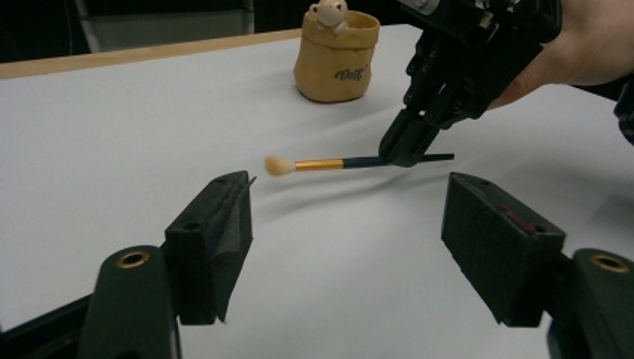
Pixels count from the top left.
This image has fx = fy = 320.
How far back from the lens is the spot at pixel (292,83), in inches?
15.2 inches
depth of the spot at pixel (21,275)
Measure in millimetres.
170 millimetres
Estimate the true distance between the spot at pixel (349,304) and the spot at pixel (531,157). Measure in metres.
0.260 metres
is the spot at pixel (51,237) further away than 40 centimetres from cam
No
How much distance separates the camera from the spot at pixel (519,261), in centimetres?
6.8 centimetres
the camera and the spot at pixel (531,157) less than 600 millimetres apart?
Yes
